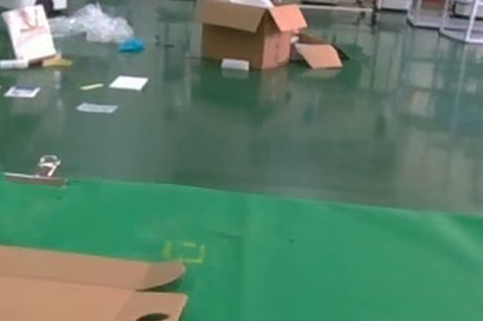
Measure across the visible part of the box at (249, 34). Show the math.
Real size ≈ 57.3 cm
Opposite edges: (202, 30), (292, 38)
Size in pixels = √((292 − 202)² + (38 − 30)²) = 90 px
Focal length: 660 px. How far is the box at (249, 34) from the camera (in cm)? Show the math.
Depth = focal length × real size / size in pixels = 660 × 57.3 / 90 = 420.2 cm
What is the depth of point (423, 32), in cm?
521.0
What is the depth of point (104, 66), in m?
3.975
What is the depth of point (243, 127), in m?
3.173
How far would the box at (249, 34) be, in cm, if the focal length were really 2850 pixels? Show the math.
Depth = focal length × real size / size in pixels = 2850 × 57.3 / 90 = 1814.5 cm
